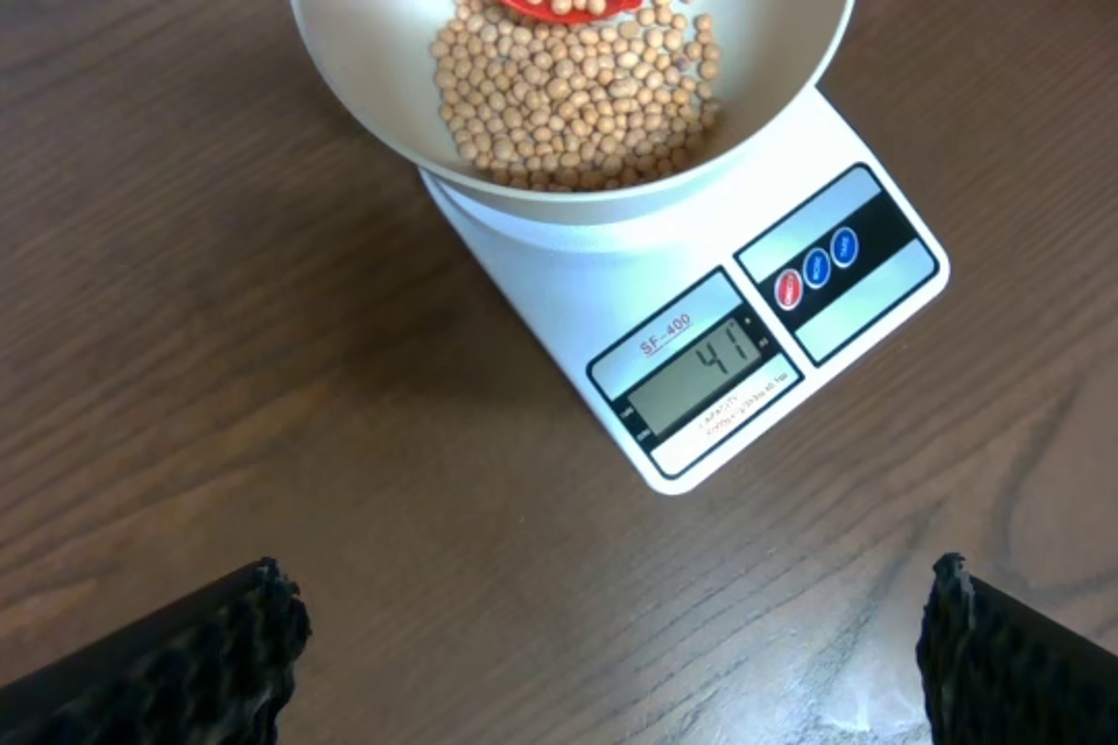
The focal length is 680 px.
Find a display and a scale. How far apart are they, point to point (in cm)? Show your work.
Display: at (721, 354), depth ≈ 25.9 cm
Scale: at (721, 299), depth ≈ 26.1 cm
Gap in the image plane ≈ 2.2 cm
Depth gap = 26.1 − 25.9 = 0.2 cm
Straight-line distance = √(gap in the image plane² + depth gap²) = √(2.2² + 0.2²) = 2.2 cm
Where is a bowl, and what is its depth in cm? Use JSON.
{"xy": [367, 38], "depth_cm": 22.4}
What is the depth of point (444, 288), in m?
0.279
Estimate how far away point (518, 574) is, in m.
0.261
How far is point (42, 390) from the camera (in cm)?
26.8
